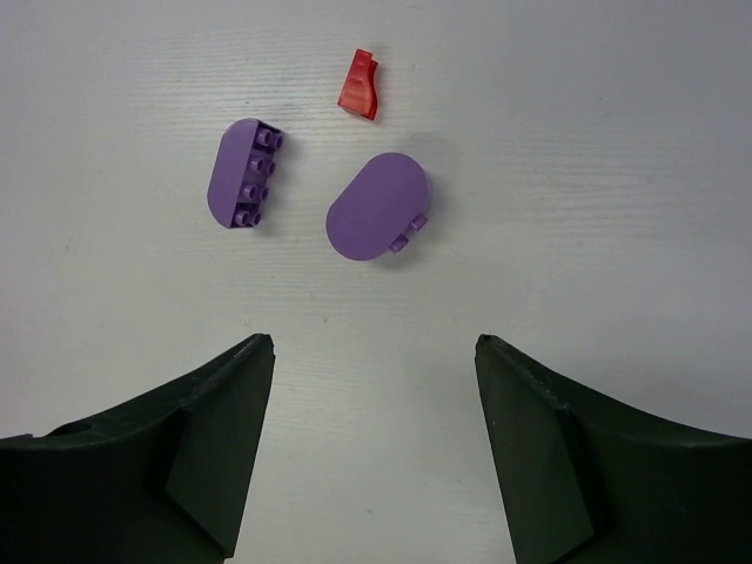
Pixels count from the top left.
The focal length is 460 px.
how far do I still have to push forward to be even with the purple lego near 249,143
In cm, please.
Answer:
approximately 14.1 cm
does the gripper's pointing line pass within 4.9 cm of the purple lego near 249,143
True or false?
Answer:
false
